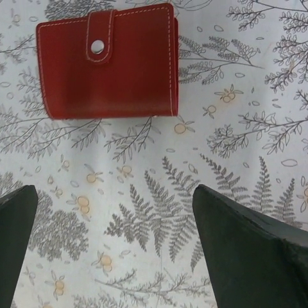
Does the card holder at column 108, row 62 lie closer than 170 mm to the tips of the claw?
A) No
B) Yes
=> B
